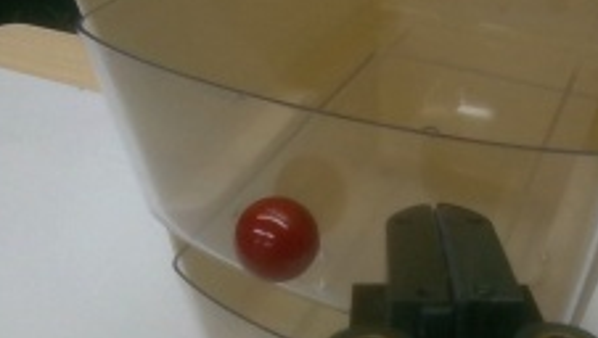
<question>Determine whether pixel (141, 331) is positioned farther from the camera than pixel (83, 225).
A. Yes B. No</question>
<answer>B</answer>
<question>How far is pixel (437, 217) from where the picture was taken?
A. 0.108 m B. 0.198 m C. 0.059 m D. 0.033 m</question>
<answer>A</answer>
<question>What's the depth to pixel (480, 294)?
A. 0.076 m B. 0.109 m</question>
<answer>A</answer>
